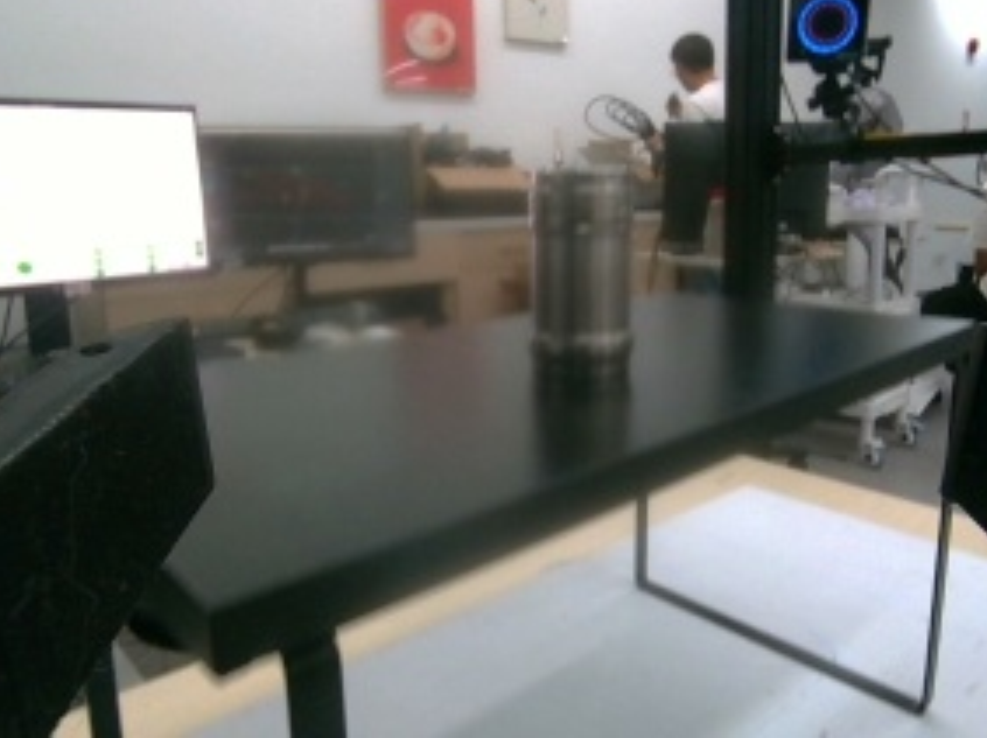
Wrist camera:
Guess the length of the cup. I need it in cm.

7.7 centimetres

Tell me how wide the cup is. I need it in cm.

3.6 centimetres

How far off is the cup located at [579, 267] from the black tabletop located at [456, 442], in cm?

9.1 centimetres

